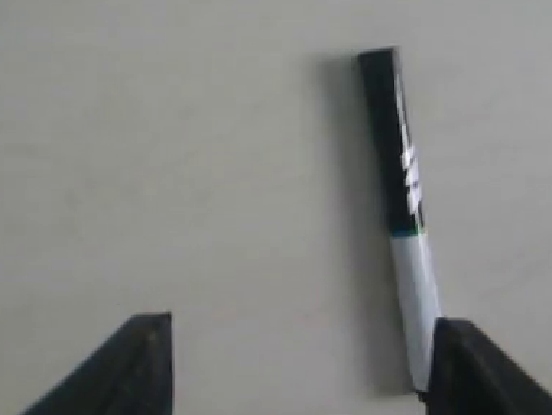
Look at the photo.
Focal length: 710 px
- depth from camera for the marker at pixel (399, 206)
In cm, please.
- In this image, the depth of the marker at pixel (399, 206) is roughly 27.9 cm.
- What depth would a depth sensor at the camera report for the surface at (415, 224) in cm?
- In camera coordinates, the surface at (415, 224) has a depth of 28.2 cm.
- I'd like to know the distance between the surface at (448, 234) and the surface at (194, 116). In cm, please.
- A straight line from the surface at (448, 234) to the surface at (194, 116) would be 11.5 cm long.
